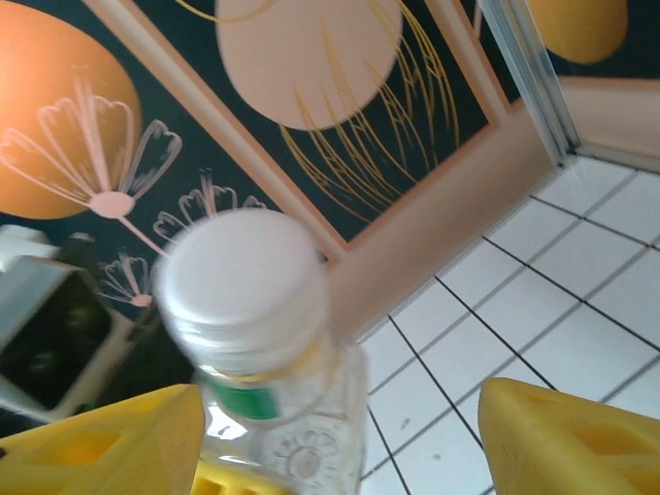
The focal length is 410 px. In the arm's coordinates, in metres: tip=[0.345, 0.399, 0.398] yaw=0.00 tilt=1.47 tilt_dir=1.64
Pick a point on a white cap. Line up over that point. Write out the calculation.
White cap: pixel (241, 298)
Spot straight below the gripper: below the image
Error right in the image ~ -0.006 m
Error up in the image ~ 0.013 m
Image right, in the arm's axes = (cos(yaw), sin(yaw)) = (cos(0.00), sin(0.00)) = (1.000, 0.000)
Image up, in the arm's axes = (-sin(yaw), cos(yaw)) = (0.000, 1.000)
Move = error right * image right + error up * image up = -0.006 * (1.000, 0.000) + 0.013 * (0.000, 1.000) = (-0.006, 0.013) m
Target = tip + move = (0.345, 0.399) + (-0.006, 0.013) = (0.339, 0.412) m
Distance to move = sqrt((-0.006)**2 + 0.013**2) = 0.014 m
Lined up before moving (within 0.02 m)? 0.014 < 0.02, so yes
